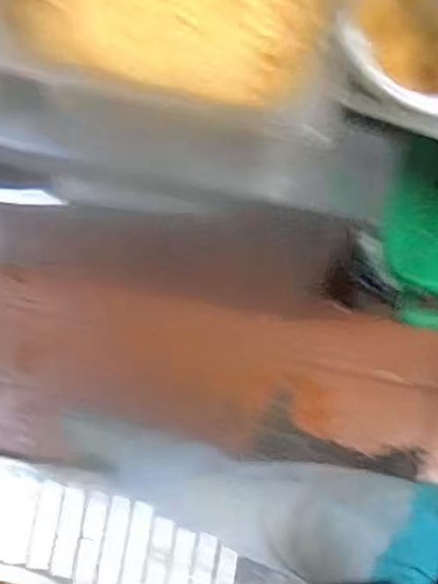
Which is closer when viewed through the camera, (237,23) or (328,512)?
(237,23)

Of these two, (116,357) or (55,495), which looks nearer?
(55,495)

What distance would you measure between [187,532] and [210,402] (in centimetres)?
36.8

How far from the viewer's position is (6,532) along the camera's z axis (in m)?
1.426

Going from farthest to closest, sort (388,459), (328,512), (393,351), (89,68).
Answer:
(393,351), (388,459), (328,512), (89,68)

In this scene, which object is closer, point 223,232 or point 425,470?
point 425,470

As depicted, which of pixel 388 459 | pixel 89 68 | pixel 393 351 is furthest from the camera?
pixel 393 351

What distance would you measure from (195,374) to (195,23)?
1152 mm

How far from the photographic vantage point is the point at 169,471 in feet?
4.668

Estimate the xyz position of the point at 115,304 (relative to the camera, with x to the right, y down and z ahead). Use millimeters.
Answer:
(-230, 36, 1631)

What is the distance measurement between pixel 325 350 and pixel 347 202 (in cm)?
59.2

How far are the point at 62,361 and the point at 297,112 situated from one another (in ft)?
3.681

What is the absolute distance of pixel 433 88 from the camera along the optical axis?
0.673 metres

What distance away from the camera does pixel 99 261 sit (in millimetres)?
1598

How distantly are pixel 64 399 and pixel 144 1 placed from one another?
1.134m

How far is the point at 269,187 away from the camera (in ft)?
2.478

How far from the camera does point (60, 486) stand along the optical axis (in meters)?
1.461

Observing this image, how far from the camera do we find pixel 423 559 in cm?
49.5

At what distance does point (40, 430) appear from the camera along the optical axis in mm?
1543

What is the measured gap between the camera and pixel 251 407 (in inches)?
65.42

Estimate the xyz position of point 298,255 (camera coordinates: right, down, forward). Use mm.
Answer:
(179, -72, 1600)

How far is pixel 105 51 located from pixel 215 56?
0.278 feet

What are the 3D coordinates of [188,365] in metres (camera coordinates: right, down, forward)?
(-0.072, 0.180, 1.681)
